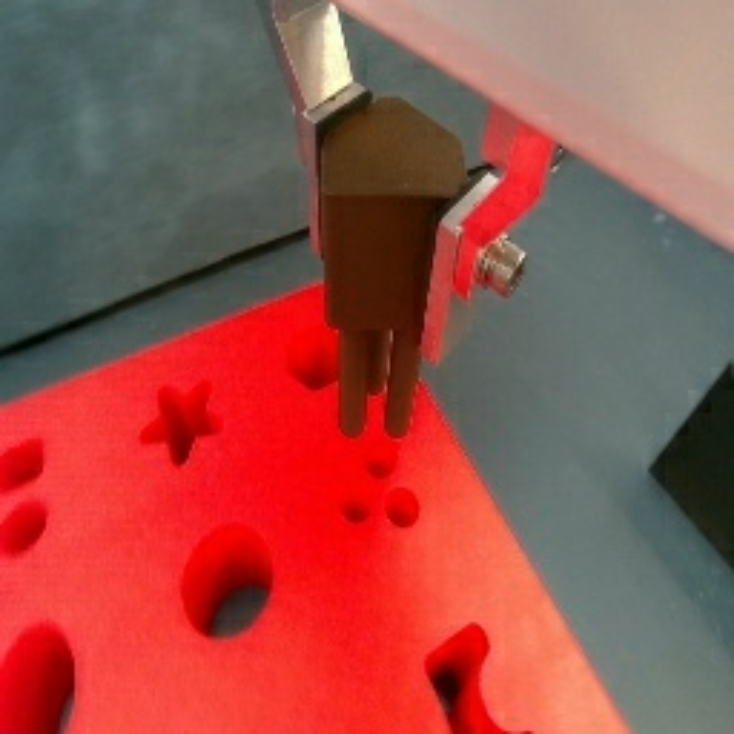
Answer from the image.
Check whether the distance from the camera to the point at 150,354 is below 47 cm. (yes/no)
yes

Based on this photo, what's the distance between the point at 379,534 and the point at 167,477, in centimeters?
9.5 cm

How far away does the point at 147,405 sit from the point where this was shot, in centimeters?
21.7 cm

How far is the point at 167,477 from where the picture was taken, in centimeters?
19.8 cm

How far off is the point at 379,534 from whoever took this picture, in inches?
7.5 in

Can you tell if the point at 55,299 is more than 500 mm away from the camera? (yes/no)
no

